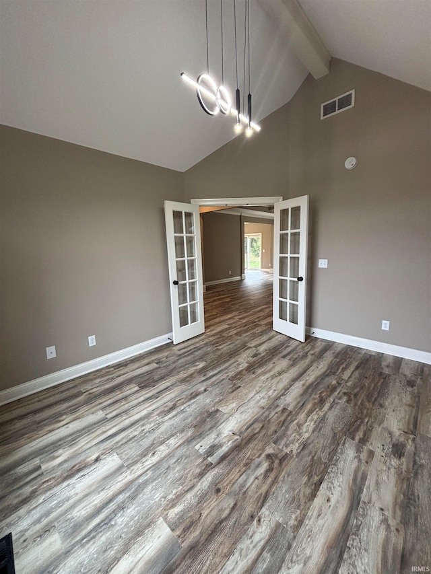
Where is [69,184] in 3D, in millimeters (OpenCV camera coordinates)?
(-1637, -1144, 2525)

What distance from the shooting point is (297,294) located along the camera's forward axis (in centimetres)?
357

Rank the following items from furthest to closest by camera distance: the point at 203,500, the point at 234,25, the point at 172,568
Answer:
the point at 234,25 > the point at 203,500 > the point at 172,568

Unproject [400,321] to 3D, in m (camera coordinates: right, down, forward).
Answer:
(2.31, 0.44, 2.82)

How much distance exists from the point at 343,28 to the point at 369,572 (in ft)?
13.4

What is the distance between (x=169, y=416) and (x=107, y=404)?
682mm

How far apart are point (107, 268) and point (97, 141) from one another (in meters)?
1.47

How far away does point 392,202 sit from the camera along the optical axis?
2723mm

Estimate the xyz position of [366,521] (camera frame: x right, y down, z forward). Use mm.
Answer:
(813, 1264, 1216)

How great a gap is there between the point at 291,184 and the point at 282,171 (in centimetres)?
25

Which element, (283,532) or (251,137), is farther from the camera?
(251,137)

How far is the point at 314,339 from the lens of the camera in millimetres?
3479

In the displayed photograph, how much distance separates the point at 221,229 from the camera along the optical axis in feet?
27.5

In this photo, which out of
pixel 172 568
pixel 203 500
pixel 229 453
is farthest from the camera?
pixel 229 453

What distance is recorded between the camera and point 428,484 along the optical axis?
4.55ft

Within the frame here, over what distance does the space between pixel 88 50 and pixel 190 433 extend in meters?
3.25

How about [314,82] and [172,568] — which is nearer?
[172,568]

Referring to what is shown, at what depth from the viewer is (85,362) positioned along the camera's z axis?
2785 mm

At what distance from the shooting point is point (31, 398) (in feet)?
7.74

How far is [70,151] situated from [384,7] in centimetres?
309

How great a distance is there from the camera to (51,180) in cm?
240

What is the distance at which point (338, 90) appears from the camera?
9.67 ft

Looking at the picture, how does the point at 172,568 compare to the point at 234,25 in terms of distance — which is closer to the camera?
the point at 172,568
